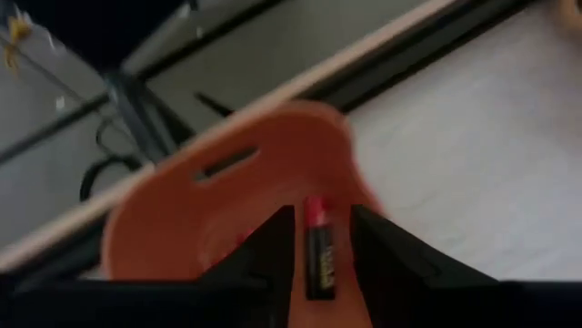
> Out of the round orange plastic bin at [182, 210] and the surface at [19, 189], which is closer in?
the round orange plastic bin at [182, 210]
